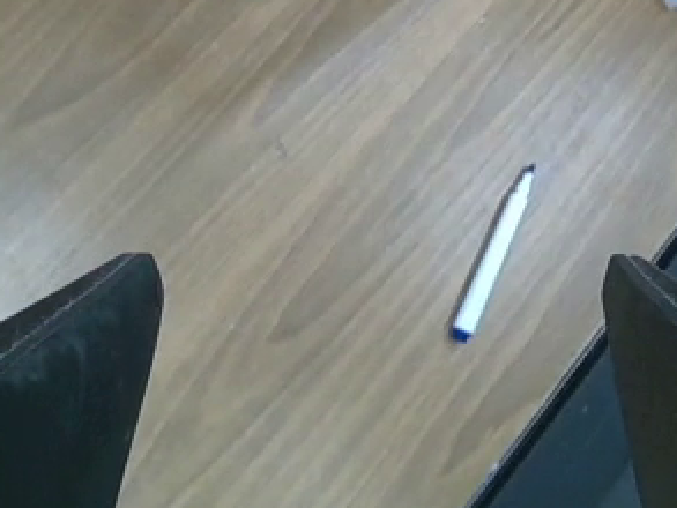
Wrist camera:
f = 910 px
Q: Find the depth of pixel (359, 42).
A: It's roughly 40.2 cm from the lens.
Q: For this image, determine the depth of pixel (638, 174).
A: Around 42.7 cm.
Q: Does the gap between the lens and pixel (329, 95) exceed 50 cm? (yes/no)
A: no
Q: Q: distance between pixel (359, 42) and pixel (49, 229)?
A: That's roughly 15.3 cm.
